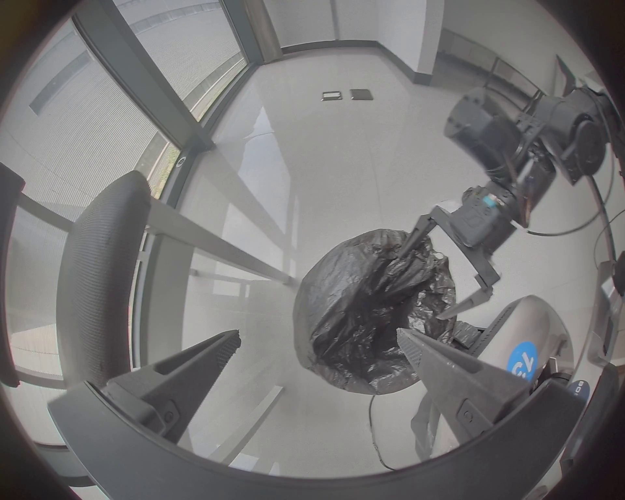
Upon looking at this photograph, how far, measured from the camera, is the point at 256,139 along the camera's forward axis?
713mm

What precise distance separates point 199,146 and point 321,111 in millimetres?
678

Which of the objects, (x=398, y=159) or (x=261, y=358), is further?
(x=398, y=159)

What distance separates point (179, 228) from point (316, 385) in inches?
19.79

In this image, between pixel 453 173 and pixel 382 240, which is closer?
pixel 382 240

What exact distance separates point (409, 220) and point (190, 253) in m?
0.564

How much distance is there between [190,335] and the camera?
48.6 cm

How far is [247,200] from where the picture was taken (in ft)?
1.986

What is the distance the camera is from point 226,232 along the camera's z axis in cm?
58.0

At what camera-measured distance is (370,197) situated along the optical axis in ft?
1.754

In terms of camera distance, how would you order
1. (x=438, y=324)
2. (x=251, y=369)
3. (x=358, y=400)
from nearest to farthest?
1. (x=438, y=324)
2. (x=358, y=400)
3. (x=251, y=369)

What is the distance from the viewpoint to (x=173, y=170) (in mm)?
674

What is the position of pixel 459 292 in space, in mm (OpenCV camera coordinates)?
(453, 128, 406)

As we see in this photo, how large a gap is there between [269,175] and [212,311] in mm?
545

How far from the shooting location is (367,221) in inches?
20.19

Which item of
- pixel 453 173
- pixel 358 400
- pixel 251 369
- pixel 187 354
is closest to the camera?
pixel 187 354

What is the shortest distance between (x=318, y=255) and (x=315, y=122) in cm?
65.3

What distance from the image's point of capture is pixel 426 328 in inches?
9.27

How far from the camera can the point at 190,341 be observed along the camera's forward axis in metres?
0.481

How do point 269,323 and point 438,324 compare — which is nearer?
point 438,324

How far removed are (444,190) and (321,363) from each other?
676mm

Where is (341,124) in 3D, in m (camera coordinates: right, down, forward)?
(0.136, -0.582, 0.659)

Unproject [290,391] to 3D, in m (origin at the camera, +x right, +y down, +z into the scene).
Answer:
(-0.063, 0.410, 0.403)
